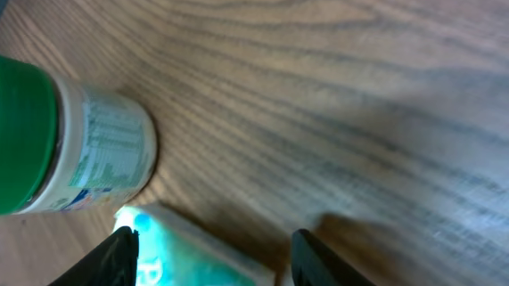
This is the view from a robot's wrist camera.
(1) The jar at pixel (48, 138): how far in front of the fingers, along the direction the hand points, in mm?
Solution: Looks like 25 mm.
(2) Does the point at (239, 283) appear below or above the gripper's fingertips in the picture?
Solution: The point at (239, 283) appears below the gripper's fingertips in the picture.
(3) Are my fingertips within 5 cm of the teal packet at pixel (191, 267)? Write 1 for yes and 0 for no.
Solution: 1
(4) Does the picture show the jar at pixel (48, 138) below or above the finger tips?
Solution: The jar at pixel (48, 138) appears above the finger tips in the picture.
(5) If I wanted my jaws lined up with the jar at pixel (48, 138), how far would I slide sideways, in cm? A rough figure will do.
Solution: Something like 6 cm to the left.
